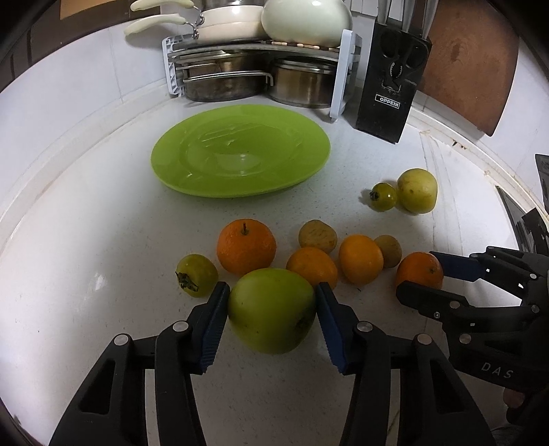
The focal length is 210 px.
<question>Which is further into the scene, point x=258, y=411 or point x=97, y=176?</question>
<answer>Out of point x=258, y=411 and point x=97, y=176, the one further from the camera is point x=97, y=176.</answer>
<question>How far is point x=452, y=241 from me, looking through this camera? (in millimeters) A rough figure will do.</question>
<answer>Looking through the camera, point x=452, y=241 is about 180 mm away.</answer>
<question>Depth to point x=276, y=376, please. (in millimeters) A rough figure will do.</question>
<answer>The z-distance from the camera to point x=276, y=376 is 112 mm.</answer>
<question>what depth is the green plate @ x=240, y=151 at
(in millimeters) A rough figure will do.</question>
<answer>The camera is separated from the green plate @ x=240, y=151 by 241 mm.</answer>
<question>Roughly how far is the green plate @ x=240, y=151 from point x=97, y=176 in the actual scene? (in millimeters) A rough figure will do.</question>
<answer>Going straight from the green plate @ x=240, y=151 to point x=97, y=176 covers 226 mm.</answer>
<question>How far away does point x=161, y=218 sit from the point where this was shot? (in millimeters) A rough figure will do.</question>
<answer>The camera depth at point x=161, y=218 is 183 mm.</answer>
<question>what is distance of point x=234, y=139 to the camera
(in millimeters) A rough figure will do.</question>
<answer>Relative to the camera, point x=234, y=139 sits at a depth of 259 mm.</answer>
